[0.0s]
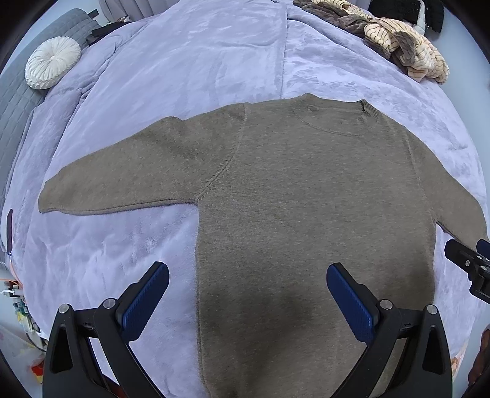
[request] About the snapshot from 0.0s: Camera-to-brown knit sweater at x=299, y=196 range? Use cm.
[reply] Approx. 25.3 cm.
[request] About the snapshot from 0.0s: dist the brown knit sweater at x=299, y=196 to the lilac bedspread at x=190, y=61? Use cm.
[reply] Approx. 39.6 cm.
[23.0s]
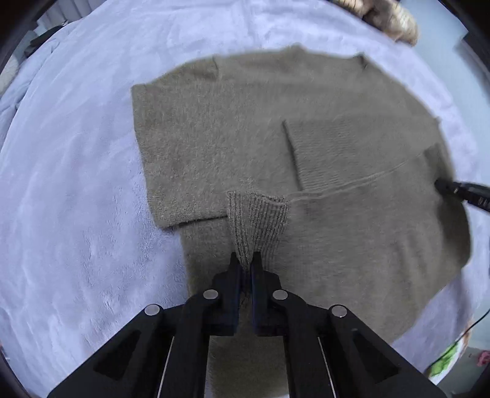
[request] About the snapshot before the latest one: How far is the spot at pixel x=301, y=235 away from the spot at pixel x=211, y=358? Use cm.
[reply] Approx. 22.3 cm.
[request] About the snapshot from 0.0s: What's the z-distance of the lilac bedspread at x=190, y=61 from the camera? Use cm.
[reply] Approx. 33.3 cm.
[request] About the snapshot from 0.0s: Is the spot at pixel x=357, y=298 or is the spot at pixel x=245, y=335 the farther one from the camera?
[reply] The spot at pixel x=245, y=335.
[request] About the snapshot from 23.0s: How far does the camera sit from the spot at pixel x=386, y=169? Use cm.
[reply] Approx. 15.8 cm.
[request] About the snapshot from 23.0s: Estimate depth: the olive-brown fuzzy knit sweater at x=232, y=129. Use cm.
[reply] Approx. 15.6 cm.
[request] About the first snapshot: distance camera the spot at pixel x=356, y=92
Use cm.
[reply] Approx. 29.0 cm.
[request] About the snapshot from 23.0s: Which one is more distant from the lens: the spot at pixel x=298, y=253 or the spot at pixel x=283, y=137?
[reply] The spot at pixel x=283, y=137.
